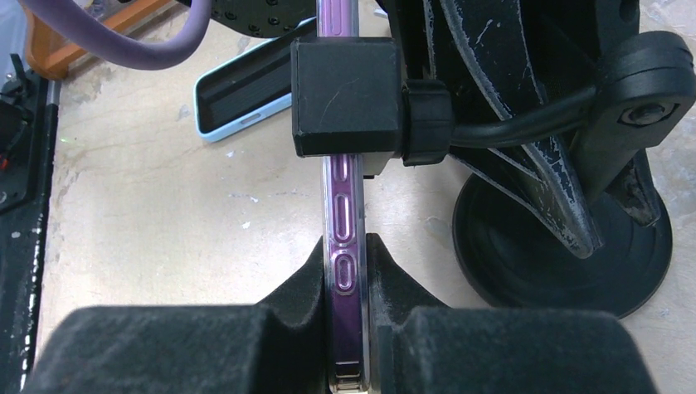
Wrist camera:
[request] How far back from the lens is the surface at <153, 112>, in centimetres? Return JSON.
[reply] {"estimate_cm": 37.6}
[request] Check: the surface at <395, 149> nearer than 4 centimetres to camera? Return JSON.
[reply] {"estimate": false}
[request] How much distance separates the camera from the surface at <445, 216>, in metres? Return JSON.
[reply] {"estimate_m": 0.237}
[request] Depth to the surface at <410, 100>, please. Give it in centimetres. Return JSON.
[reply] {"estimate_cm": 10.0}
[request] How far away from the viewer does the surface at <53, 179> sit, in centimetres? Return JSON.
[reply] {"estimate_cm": 39.9}
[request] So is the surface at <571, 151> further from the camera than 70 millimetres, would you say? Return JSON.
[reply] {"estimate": true}
